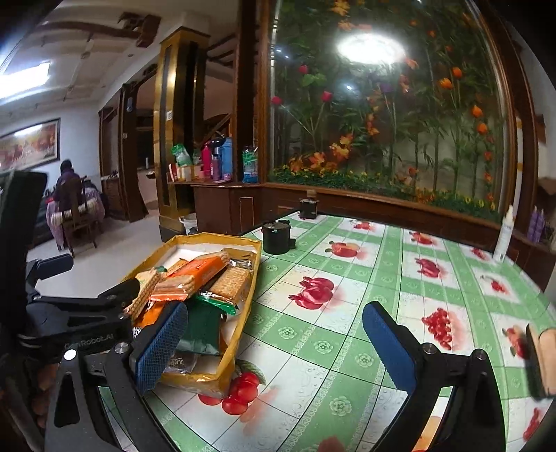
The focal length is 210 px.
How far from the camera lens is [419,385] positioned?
0.153 feet

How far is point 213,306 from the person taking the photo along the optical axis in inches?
9.14

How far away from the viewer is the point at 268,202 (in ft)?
5.11

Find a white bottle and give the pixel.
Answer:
(503, 236)

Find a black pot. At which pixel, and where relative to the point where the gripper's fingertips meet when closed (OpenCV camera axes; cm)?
(276, 236), offset (0.2, -4.3, 30.6)

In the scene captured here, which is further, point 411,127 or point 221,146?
point 221,146

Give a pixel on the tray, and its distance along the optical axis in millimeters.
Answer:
[248, 298], 240 millimeters

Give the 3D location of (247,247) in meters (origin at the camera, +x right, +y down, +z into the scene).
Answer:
(-0.051, 0.015, 0.403)

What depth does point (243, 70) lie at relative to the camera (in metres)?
1.31

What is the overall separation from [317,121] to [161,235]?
209.5cm

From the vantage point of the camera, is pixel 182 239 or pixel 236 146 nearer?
pixel 182 239

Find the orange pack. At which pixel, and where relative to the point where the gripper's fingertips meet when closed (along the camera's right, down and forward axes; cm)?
[195, 271], offset (-9.7, 0.2, 11.3)

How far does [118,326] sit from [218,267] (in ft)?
0.61

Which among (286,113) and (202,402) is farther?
(286,113)

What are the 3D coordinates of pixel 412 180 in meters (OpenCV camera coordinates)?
(0.859, -0.370, 1.093)

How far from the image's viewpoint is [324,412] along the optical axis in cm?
14.5

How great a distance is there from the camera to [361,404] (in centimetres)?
14.7

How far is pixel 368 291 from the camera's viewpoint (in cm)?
32.3

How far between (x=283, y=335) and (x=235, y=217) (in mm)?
1420

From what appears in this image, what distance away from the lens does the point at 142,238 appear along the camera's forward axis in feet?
8.07

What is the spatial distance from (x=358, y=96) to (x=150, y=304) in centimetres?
144.8
